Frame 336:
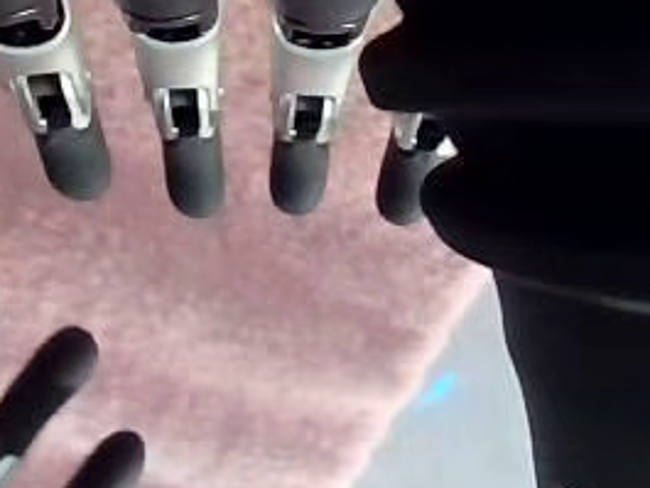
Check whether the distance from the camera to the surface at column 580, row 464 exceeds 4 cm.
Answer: yes
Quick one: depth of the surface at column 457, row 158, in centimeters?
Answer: 7.1 cm
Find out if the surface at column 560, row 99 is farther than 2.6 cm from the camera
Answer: yes
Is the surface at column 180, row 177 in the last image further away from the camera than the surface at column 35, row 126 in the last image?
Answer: yes
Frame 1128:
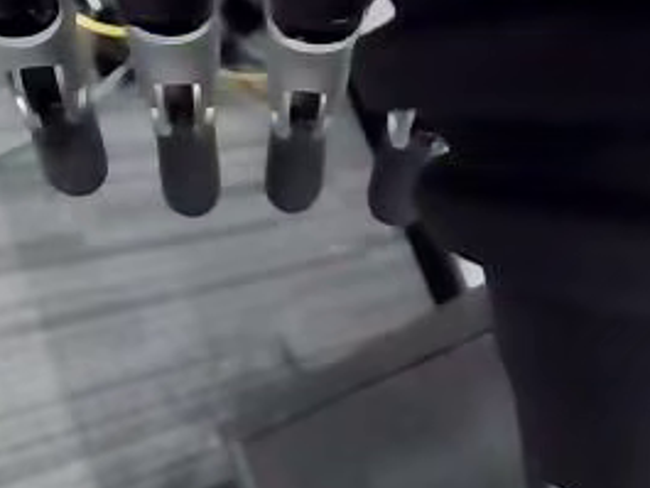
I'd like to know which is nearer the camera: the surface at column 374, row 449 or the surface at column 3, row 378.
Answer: the surface at column 374, row 449
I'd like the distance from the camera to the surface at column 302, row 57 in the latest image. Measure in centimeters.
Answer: 15.9 cm
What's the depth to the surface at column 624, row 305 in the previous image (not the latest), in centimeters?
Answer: 5.9 cm
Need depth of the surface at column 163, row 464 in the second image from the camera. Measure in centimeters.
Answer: 64.2 cm
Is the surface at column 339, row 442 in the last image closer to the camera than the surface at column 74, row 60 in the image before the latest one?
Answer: no
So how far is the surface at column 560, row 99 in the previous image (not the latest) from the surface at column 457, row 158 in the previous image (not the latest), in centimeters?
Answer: 1.8 cm
